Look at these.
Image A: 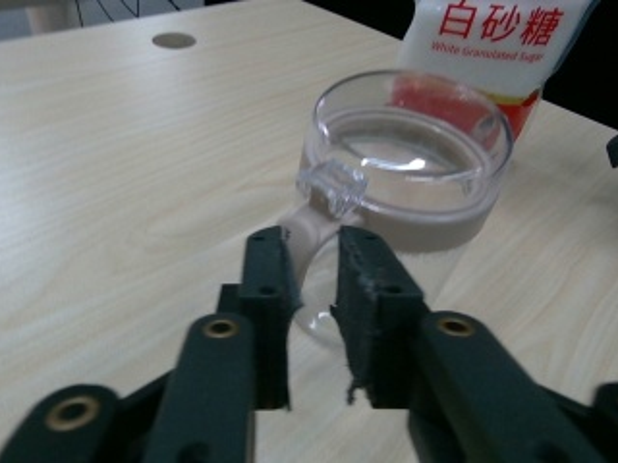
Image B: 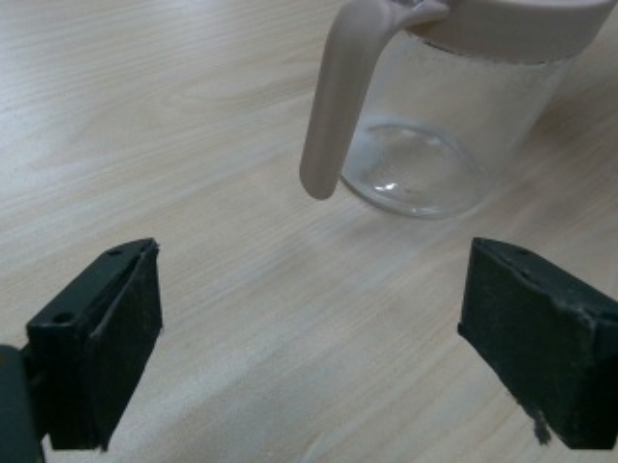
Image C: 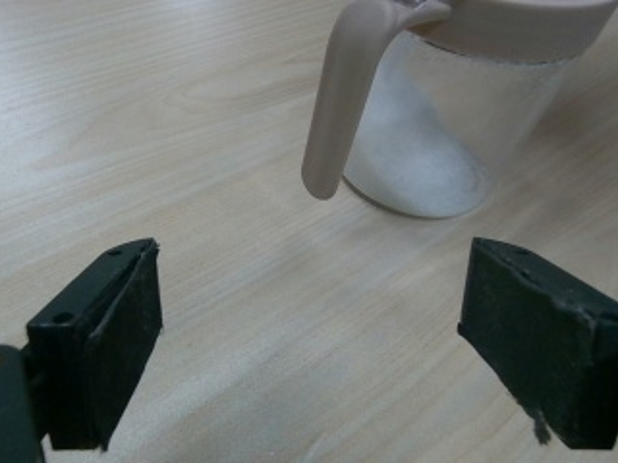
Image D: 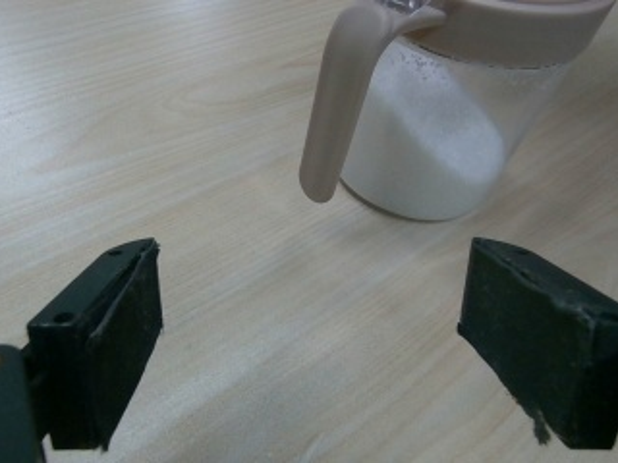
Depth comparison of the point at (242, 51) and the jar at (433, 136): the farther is the point at (242, 51).
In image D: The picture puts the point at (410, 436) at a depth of thirteen centimetres.
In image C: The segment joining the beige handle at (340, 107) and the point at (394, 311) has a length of eight centimetres.
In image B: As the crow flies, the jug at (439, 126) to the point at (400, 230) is five centimetres.
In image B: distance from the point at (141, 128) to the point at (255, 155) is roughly six centimetres
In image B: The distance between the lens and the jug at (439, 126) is fifteen centimetres.
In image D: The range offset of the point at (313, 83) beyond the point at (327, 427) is thirteen centimetres.
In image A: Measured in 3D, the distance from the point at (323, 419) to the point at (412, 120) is fourteen centimetres.
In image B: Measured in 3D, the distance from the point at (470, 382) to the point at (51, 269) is fifteen centimetres.
